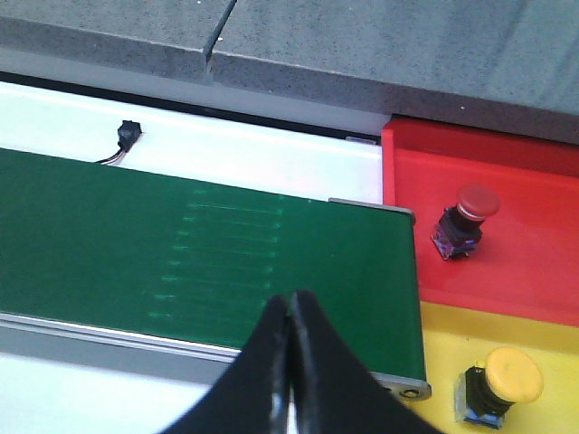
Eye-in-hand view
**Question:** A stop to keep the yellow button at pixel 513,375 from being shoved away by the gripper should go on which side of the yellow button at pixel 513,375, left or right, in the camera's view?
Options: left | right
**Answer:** right

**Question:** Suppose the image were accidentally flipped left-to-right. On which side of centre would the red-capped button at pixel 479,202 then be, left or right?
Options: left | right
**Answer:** left

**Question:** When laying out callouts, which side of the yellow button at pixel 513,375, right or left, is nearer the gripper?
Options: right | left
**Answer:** left

